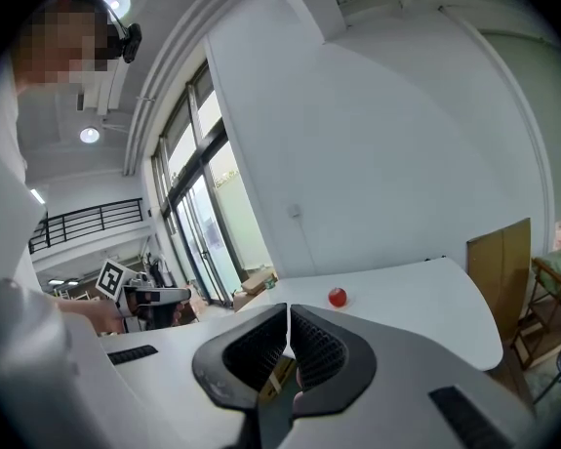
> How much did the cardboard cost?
The photo can't show what the cardboard cost.
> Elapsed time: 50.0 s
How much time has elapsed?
The elapsed time is 50.0 s.
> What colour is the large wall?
The large wall is white.
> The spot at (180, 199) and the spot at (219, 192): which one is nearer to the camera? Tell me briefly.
The spot at (219, 192), it seems.
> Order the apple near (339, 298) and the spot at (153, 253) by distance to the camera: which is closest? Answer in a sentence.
The apple near (339, 298) is closer.
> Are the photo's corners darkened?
Yes, the corners of the photo are dark.
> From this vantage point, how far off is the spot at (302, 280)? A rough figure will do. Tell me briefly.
Maybe 1.0 meters.
